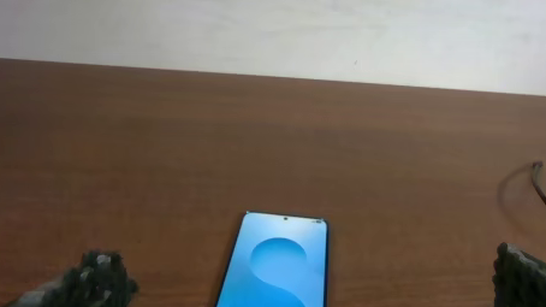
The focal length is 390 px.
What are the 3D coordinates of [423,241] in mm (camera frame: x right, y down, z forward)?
(133, 78, 336)

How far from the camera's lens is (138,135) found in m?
0.452

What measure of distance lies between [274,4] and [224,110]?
0.179 meters

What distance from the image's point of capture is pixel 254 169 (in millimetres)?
411

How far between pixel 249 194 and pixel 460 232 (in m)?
0.199

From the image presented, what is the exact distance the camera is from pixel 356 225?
13.79 inches

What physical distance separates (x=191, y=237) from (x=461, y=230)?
0.240m

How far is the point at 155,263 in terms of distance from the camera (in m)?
0.309

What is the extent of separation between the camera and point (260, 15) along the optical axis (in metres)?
0.570

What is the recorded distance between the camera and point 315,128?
0.487m

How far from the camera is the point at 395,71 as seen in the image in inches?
24.01

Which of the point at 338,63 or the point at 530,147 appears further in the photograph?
the point at 338,63

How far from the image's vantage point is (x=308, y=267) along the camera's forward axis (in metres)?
0.307

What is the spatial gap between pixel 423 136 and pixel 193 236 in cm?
31.3

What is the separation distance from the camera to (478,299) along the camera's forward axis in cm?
28.9

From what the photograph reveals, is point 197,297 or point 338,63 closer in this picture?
point 197,297

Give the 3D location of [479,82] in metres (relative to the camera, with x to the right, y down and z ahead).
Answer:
(0.345, -0.118, 0.615)

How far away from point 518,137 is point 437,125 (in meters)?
0.112

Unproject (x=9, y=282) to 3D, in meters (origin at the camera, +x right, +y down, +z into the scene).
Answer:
(-0.181, 0.088, 0.293)

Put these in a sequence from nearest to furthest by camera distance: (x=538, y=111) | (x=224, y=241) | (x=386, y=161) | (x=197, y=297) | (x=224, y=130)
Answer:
(x=197, y=297) → (x=224, y=241) → (x=386, y=161) → (x=224, y=130) → (x=538, y=111)

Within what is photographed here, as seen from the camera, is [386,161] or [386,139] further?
[386,139]

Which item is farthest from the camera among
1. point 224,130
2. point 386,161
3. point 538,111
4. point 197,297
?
point 538,111

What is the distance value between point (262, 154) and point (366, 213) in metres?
0.133
